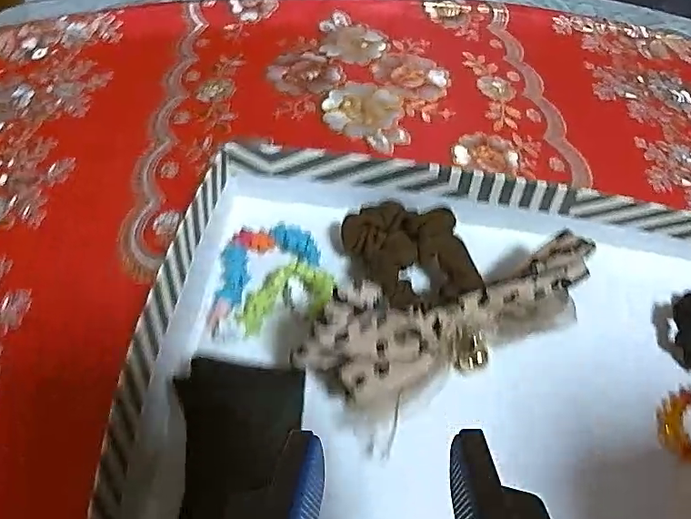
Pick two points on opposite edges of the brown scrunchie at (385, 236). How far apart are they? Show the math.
True size ≈ 4.6 cm
Edges: (365, 273), (453, 234)
Apparent size = √((453 − 365)² + (273 − 234)²) = 96 px
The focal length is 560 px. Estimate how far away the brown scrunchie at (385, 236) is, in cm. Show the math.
Depth = focal length × true size / apparent size = 560 × 4.6 / 96 = 26.8 cm
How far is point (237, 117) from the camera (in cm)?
34.2
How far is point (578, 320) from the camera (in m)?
0.270
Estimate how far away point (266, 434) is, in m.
0.198
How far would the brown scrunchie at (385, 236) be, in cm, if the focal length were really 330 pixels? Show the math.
Depth = focal length × true size / apparent size = 330 × 4.6 / 96 = 15.8 cm
